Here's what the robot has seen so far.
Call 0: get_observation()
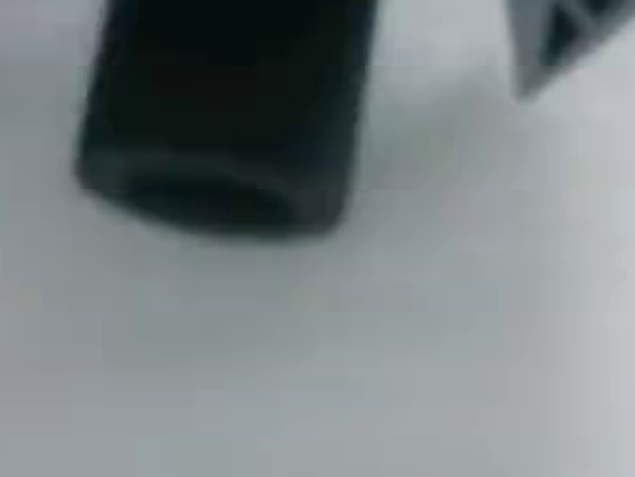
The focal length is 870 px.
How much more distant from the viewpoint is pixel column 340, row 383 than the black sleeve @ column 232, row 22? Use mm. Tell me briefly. 39 mm more distance.
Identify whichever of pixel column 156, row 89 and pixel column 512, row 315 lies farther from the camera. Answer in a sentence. My answer is pixel column 512, row 315.
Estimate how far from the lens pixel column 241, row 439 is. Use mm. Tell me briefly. Roughly 145 mm.
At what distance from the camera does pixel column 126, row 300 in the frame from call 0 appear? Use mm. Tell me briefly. Depth: 143 mm.
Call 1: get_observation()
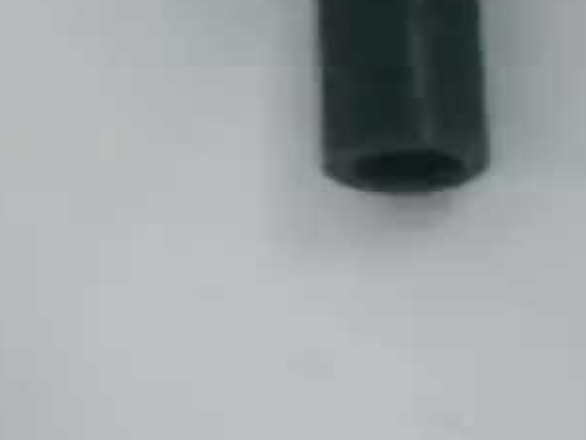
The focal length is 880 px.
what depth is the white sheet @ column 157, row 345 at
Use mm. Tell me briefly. Estimated at 231 mm.
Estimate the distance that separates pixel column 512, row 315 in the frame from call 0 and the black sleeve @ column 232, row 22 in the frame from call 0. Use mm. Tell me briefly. Straight line: 63 mm.
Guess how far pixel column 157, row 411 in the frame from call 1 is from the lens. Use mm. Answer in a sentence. It's 238 mm away.
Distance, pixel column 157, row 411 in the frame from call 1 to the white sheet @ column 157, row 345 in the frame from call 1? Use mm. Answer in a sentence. They're about 19 mm apart.
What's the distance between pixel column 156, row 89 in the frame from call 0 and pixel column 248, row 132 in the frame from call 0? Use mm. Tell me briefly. 12 mm
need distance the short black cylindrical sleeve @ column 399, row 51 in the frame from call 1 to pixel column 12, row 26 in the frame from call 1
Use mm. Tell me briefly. 88 mm
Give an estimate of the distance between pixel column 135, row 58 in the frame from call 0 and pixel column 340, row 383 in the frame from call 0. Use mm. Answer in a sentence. I get 63 mm.
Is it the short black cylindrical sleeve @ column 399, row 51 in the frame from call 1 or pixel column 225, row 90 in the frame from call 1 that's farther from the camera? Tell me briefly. Farther: pixel column 225, row 90 in the frame from call 1
